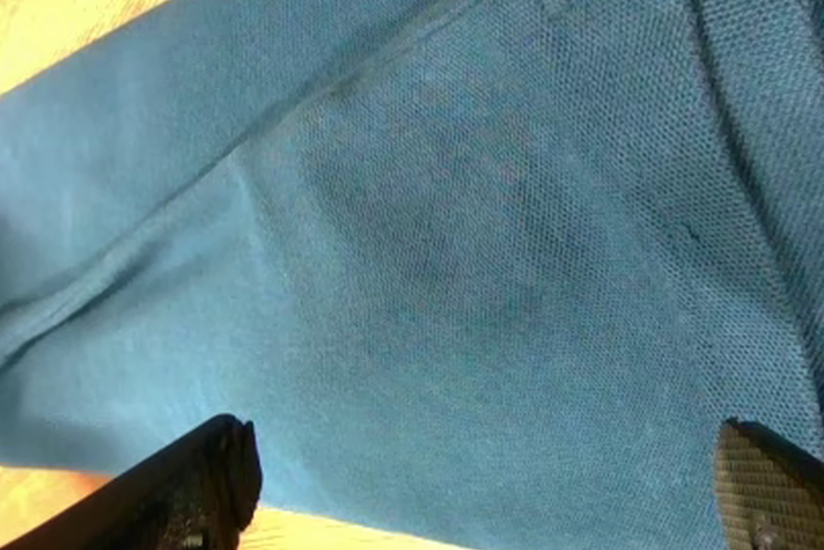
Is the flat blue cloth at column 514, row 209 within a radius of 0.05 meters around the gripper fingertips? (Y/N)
N

